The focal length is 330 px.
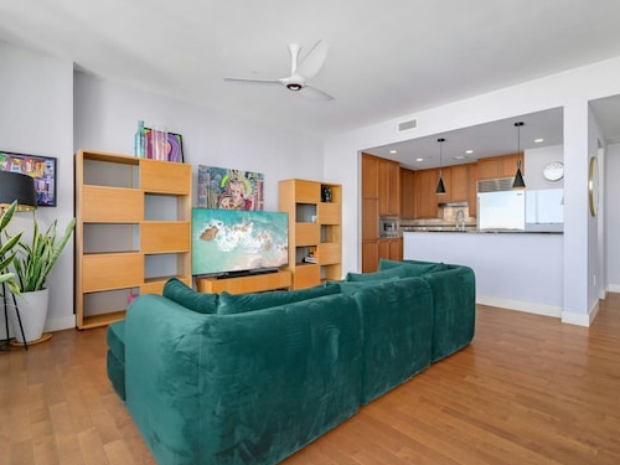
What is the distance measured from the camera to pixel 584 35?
9.35 ft

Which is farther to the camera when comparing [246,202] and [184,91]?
[246,202]

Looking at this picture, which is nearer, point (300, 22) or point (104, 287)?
point (300, 22)

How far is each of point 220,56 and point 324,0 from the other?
1.44 meters

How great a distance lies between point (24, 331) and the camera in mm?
3394

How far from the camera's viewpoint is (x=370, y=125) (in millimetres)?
5776

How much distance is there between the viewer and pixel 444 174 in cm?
735

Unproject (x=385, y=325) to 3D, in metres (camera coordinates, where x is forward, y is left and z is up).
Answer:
(2.12, -0.50, -0.61)

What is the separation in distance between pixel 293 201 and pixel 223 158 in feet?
4.19

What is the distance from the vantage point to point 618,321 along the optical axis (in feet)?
11.8

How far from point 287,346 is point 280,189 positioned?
459cm

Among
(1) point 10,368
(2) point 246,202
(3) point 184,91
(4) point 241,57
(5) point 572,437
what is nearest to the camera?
(5) point 572,437

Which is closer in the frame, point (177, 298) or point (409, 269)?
point (177, 298)

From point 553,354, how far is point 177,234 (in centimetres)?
435

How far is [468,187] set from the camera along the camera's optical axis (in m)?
6.93

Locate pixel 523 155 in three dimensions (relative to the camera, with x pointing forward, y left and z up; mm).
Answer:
(5957, -4118, 1477)

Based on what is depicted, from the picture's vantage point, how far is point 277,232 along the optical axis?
5.48 meters

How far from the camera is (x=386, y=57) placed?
11.2 ft

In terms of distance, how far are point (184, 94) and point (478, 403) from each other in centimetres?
486

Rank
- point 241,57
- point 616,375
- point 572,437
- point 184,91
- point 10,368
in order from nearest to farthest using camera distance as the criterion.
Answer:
point 572,437, point 616,375, point 10,368, point 241,57, point 184,91

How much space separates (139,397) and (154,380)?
307 mm

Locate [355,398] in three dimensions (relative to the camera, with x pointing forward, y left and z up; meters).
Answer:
(1.92, -0.27, -0.98)

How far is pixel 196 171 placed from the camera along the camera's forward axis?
501 cm
